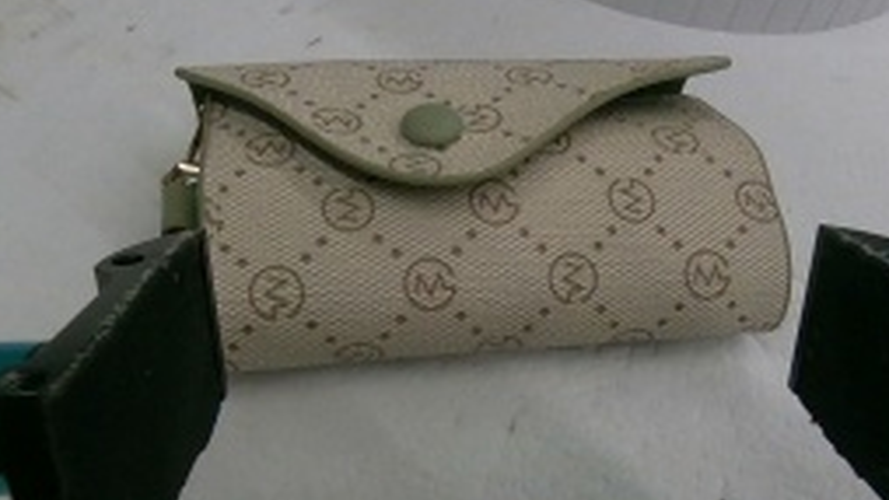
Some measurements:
Give the depth of the beige monogrammed key pouch at [449, 208] relative to the camera. A rough figure will do. -> 0.12 m.
Measure the beige monogrammed key pouch at [449, 208] for me, longest side. A rough figure will do. -> 0.11 m.
